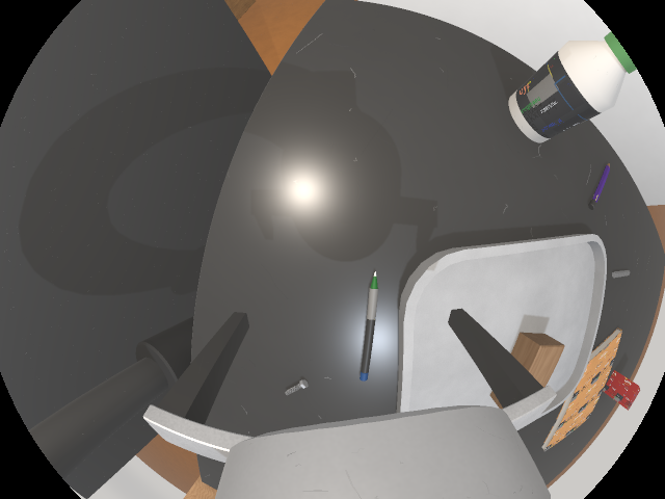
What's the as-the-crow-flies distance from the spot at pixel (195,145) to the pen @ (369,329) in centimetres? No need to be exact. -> 38cm
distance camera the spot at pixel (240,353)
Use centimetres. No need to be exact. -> 18cm
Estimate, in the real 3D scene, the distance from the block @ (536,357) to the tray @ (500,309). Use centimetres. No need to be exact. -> 6cm
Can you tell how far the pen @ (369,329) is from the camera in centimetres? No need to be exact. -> 16cm
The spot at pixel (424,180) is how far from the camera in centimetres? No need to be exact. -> 16cm
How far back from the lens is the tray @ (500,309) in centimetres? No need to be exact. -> 15cm
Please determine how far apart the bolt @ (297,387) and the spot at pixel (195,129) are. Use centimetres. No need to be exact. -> 39cm
